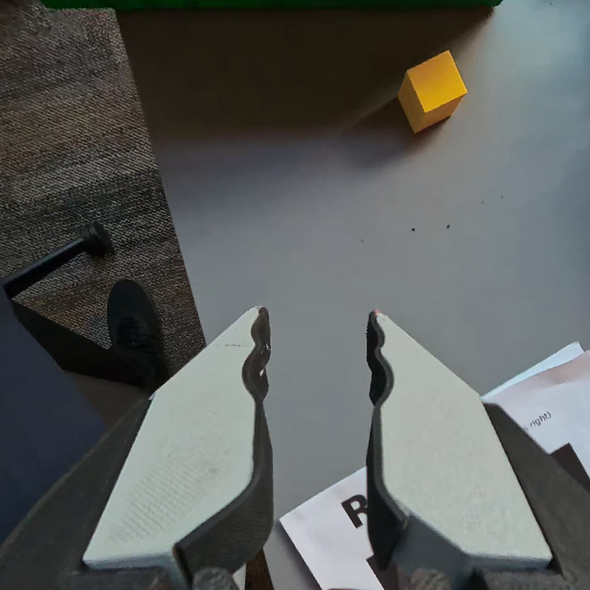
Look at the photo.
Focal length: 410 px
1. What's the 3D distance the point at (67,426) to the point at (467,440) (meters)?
0.220 meters
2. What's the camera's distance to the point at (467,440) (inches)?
3.1 inches from the camera.
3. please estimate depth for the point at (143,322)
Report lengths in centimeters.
90.2 centimeters or so.
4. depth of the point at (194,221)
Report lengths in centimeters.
It's 26.9 centimeters away.
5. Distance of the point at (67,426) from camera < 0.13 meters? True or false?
false
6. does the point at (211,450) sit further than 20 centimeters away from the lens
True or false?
false
